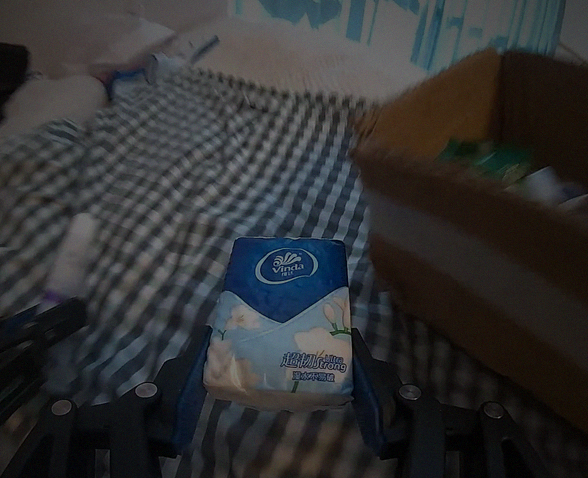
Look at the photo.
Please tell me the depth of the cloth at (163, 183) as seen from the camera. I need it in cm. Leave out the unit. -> 27.0
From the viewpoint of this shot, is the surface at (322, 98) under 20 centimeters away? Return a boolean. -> False
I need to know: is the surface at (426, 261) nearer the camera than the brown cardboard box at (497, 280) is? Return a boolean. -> False
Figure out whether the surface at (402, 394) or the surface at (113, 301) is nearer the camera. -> surface at (402, 394)
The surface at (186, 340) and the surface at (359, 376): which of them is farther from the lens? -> surface at (186, 340)
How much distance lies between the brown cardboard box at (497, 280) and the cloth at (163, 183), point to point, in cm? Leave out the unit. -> 27.9
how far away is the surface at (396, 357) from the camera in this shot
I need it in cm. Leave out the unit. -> 17.5
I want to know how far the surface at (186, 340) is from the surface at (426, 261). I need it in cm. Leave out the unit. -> 15.1
